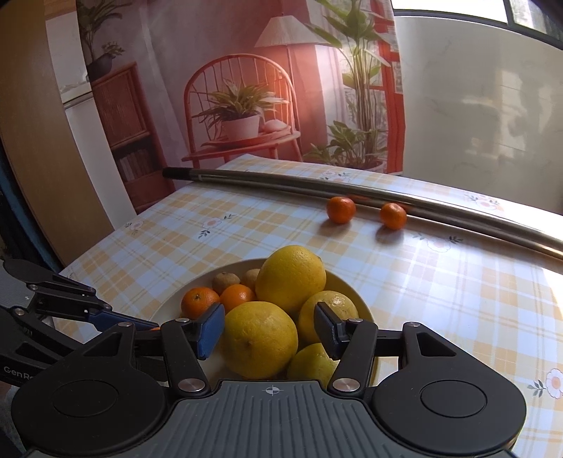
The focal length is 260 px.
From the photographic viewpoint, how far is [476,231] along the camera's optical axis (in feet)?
0.842

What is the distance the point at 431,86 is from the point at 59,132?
1699 millimetres

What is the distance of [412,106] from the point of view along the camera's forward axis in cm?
102.2

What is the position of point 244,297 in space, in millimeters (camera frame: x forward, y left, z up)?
(217, 22, -43)

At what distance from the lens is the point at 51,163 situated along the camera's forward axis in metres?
0.777

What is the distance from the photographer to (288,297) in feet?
0.659

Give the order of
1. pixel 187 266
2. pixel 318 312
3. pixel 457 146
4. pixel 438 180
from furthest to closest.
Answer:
pixel 438 180 > pixel 457 146 > pixel 187 266 > pixel 318 312

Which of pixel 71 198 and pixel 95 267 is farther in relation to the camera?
pixel 71 198

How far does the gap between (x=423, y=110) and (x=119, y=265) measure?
1365 millimetres

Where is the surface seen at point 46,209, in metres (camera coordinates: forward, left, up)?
(0.802, 0.947, 0.155)

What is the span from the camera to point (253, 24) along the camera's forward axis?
26.65 inches

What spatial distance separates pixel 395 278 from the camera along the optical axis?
0.244 metres

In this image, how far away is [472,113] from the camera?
85.3 cm

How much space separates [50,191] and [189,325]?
3.825ft

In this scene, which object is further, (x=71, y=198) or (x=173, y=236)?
(x=71, y=198)

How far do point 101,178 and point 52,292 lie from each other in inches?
42.36

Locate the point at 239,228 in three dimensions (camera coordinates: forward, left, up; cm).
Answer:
(37.4, 4.5, 2.6)

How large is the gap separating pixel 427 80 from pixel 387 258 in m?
1.193

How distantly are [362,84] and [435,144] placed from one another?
0.530 metres

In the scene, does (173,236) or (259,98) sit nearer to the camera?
(173,236)

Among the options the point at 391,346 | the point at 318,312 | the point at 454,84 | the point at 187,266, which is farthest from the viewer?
the point at 454,84

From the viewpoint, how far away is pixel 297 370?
137 mm

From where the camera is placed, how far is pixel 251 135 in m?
0.922
